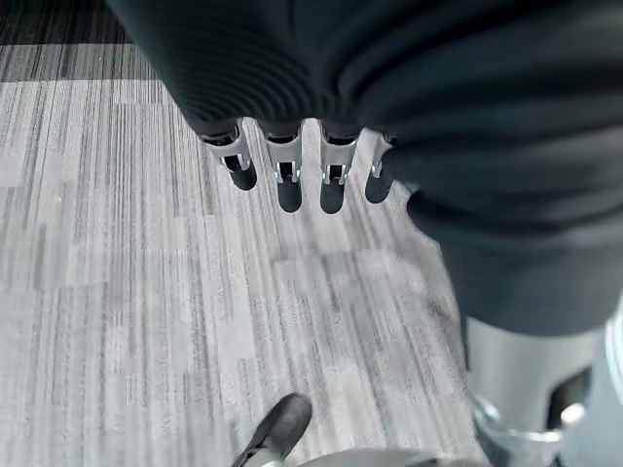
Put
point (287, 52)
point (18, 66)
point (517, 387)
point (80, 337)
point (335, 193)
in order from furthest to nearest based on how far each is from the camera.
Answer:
point (18, 66) > point (80, 337) > point (335, 193) > point (517, 387) > point (287, 52)

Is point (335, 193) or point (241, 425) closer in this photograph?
point (335, 193)

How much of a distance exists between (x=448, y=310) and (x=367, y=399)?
0.809 feet

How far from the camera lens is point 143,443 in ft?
1.55

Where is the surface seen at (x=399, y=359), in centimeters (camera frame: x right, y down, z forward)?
(15.6, 20.8, 58.3)

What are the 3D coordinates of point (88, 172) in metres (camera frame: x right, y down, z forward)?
(-0.453, -0.154, 0.602)

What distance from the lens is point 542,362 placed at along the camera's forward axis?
0.09 meters

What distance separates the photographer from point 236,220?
62.6 centimetres

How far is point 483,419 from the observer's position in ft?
0.45

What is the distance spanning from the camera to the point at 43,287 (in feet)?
1.70

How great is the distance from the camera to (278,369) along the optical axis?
0.54 metres

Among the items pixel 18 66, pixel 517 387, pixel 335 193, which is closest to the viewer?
pixel 517 387

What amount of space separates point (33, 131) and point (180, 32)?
0.80 meters

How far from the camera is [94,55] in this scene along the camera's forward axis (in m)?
0.69

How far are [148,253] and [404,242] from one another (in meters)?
0.52

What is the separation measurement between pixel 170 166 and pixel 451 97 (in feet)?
2.26

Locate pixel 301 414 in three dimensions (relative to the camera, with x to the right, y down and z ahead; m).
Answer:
(-0.027, 0.270, 0.501)

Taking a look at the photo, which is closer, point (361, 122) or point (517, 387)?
point (361, 122)

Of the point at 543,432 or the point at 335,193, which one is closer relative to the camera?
the point at 543,432

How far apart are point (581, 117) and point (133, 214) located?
0.68 meters

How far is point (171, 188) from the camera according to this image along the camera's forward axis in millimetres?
625

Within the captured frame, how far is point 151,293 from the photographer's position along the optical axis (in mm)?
548

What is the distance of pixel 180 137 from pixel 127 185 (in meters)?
0.15
